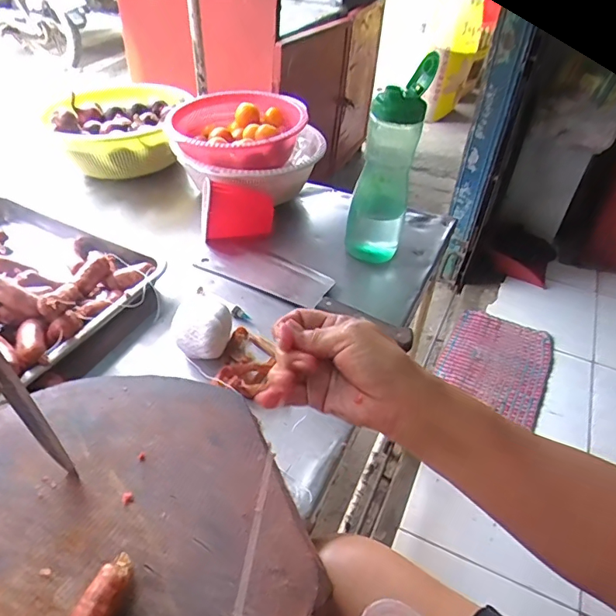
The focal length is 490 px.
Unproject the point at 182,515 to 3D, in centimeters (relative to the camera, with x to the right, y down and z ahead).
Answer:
(-9.7, 16.1, 37.7)

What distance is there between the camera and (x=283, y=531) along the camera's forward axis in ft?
1.21

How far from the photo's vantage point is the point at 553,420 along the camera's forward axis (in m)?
1.41

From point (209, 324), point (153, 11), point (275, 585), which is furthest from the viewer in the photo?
point (153, 11)

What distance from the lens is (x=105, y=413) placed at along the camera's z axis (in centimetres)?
44.7

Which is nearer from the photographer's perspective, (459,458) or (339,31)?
(459,458)

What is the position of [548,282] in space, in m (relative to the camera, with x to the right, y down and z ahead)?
(0.967, -0.105, 1.962)

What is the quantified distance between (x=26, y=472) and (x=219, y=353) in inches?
10.22

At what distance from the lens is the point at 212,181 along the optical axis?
77.1 cm

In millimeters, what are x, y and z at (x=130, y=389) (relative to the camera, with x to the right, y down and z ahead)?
(-170, 79, 468)

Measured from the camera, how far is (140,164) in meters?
0.90

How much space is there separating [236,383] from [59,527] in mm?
237

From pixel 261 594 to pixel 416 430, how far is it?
0.16m

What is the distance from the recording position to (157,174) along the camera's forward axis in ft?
3.14

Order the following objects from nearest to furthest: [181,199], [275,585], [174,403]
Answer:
[275,585] → [174,403] → [181,199]

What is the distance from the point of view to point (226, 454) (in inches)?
16.49

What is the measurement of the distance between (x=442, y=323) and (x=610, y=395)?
23.38 inches

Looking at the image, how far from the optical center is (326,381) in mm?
382

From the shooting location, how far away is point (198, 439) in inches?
16.93

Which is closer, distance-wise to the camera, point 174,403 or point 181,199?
point 174,403

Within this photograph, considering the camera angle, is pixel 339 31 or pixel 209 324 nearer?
pixel 209 324

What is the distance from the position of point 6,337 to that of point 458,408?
52.8 cm

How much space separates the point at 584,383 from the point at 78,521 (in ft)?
5.15
